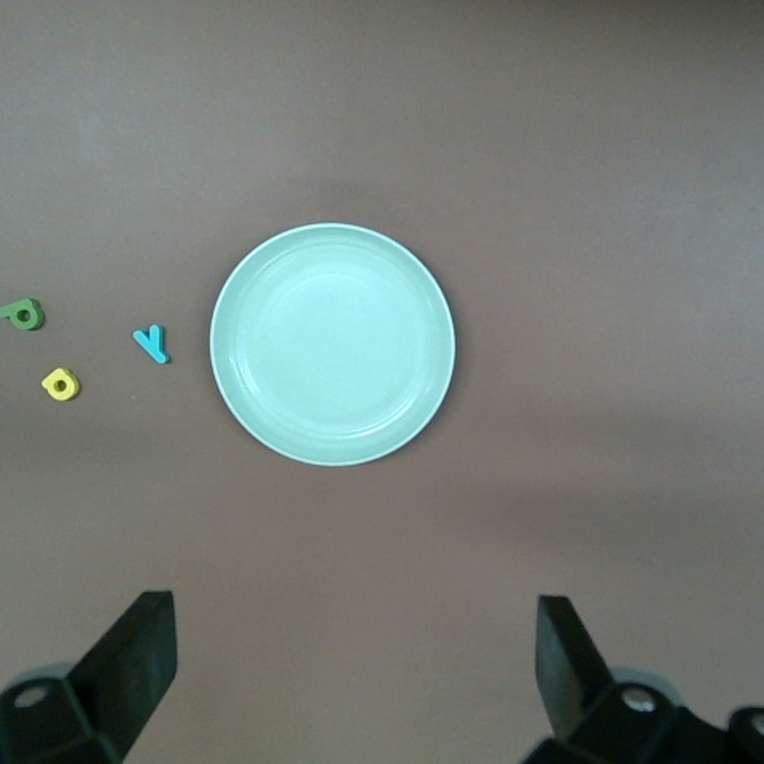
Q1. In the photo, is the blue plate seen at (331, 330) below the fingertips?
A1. No.

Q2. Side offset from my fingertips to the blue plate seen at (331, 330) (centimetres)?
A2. Centering the tool tip on the blue plate seen at (331, 330) calls for a sideways translation of 4.4 centimetres left.

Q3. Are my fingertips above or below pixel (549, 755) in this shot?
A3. In the shot, the fingertips are above pixel (549, 755).

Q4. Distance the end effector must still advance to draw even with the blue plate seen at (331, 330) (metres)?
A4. Looking down the gripper's axis, the fingertips are behind the blue plate seen at (331, 330) by 0.362 metres.

